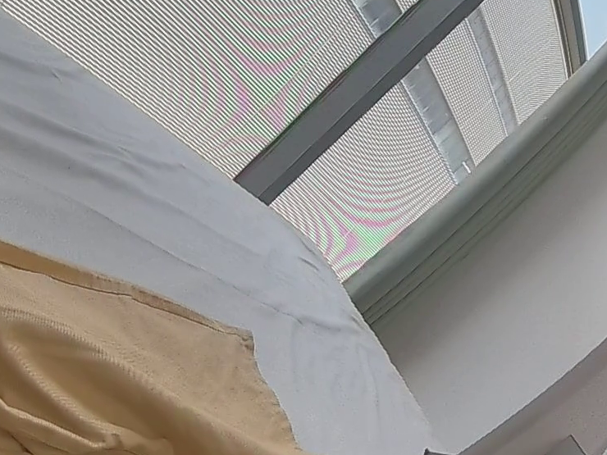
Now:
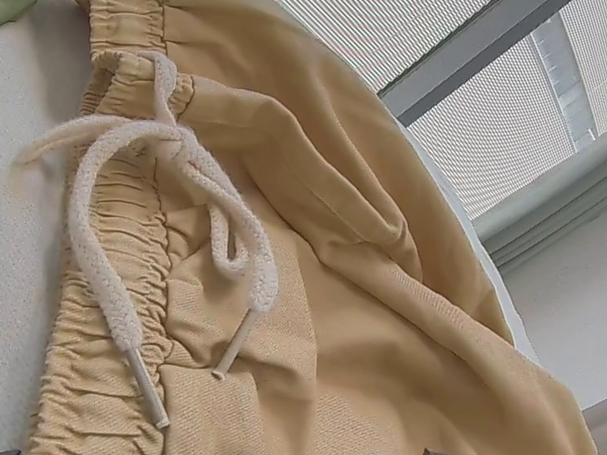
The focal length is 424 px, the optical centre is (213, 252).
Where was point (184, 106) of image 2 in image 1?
out of view
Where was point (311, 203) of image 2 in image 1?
[24, 434]
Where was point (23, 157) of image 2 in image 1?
out of view
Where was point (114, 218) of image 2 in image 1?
out of view
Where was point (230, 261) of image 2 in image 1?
out of view
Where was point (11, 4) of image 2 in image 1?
out of view
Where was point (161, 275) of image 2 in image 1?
out of view
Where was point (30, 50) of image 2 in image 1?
out of view
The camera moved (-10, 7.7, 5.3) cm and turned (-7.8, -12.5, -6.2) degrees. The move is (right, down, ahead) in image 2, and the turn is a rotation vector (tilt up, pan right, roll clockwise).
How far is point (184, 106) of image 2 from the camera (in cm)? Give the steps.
In image 1: out of view, so can't triangulate
Depth ≈ 14.1 cm
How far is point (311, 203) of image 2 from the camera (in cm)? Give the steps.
In image 1: (24, 434)
Lens distortion: too large to triangulate
Depth ≈ 17.3 cm
